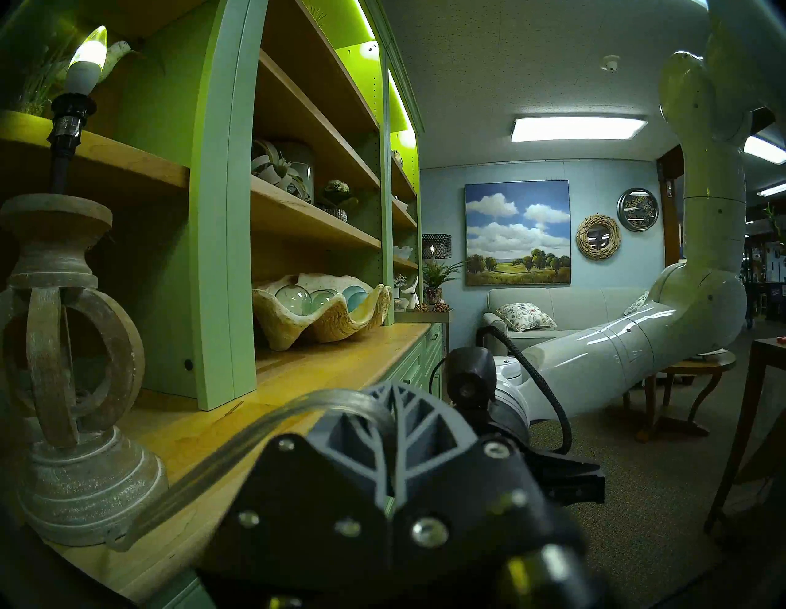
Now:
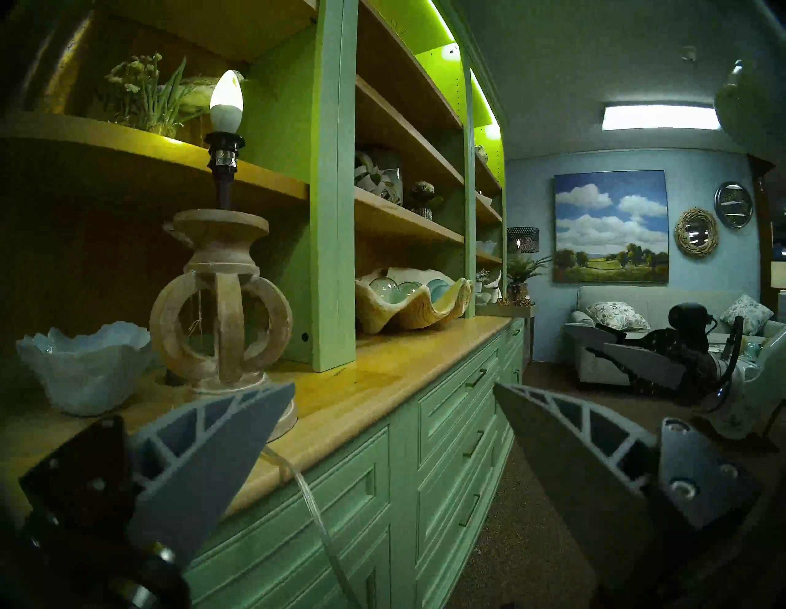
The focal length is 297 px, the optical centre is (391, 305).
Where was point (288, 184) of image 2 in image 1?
[160, 168]
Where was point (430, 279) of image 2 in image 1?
[346, 286]
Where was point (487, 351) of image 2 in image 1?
[409, 361]
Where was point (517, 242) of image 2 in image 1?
[431, 248]
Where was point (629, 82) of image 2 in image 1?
[543, 94]
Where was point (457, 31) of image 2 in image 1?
[377, 29]
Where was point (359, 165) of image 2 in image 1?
[261, 154]
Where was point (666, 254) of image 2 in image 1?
[568, 258]
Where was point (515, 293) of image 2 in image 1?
[431, 298]
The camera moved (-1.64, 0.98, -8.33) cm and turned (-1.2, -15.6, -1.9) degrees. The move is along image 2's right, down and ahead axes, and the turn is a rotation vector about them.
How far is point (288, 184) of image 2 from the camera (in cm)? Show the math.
Same point in image 1: (160, 168)
Lens distortion: too large to triangulate
Depth by eye ≈ 45.8 cm
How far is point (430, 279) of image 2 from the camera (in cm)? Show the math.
Same point in image 1: (346, 286)
Lens distortion: small
With the camera's turn undone = (346, 286) rotated by (1.2, 15.6, 1.9) degrees = (428, 280)
Disparity in x = 428 − 430 = -2 px, too small to triangulate
Depth by eye ≈ 116.7 cm
